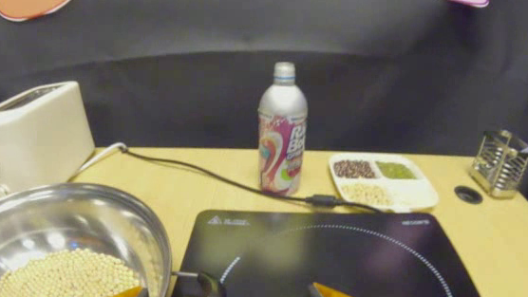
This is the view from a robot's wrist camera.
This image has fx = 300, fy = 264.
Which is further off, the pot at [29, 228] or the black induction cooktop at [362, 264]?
the pot
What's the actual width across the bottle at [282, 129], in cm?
6.5 centimetres
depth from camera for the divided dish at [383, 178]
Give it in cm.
44.0 centimetres
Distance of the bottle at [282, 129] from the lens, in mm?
389 millimetres
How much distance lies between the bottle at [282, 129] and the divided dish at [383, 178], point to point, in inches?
7.9 inches
